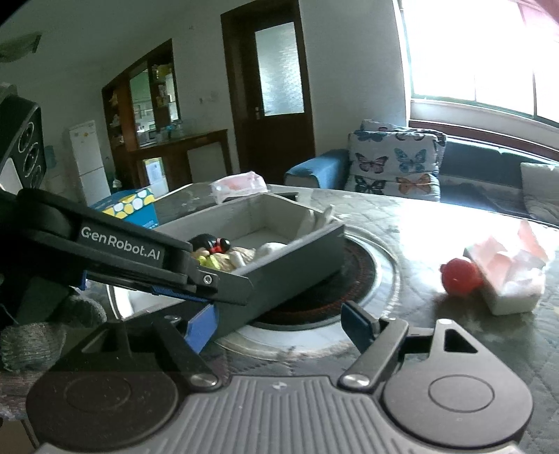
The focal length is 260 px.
Query: Report the depth value at the spot at (219, 276).
Result: 0.13m
Query: Of the spot at (376, 123) and the spot at (141, 72), which sits deeper in the scene?
Result: The spot at (141, 72)
Query: What is the Euclidean distance between the spot at (221, 46) and the spot at (219, 276)?
Result: 2.79m
